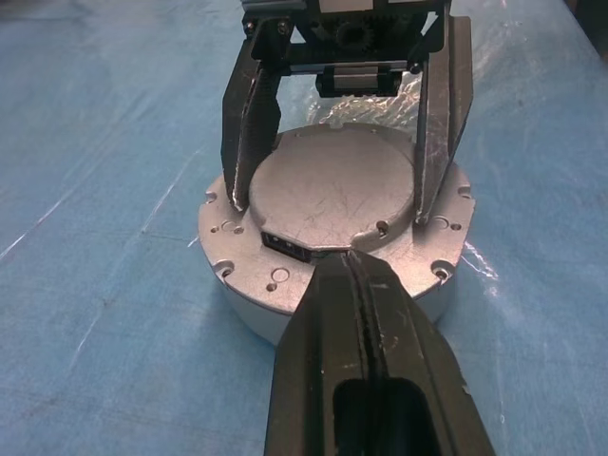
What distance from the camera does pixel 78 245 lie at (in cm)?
17.7

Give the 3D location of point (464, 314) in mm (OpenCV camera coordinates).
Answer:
(56, 30, 134)

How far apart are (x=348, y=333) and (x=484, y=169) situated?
147mm

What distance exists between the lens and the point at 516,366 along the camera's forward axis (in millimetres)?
121

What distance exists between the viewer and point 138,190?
0.650 ft

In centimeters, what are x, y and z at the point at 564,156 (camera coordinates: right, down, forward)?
(12.5, -3.7, 18.0)

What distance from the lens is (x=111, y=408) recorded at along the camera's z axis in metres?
0.126

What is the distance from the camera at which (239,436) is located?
0.116m

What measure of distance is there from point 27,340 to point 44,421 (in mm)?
37

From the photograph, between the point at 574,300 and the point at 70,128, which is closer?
the point at 574,300

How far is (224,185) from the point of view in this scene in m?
0.141

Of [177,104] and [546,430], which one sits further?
[177,104]

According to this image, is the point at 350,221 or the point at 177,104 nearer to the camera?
the point at 350,221

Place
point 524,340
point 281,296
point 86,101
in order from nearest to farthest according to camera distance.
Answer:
point 281,296, point 524,340, point 86,101

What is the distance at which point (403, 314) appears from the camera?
0.220 ft

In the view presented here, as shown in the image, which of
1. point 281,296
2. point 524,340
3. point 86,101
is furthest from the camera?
point 86,101

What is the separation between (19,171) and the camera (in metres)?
0.222

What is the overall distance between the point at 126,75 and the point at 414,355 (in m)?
0.312

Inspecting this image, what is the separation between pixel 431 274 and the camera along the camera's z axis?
10.1cm

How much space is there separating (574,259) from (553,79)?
138 mm

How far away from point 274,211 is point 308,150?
30 millimetres

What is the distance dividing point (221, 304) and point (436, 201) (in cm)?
8.9

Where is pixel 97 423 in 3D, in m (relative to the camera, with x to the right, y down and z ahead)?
(-0.072, 0.065, 0.123)
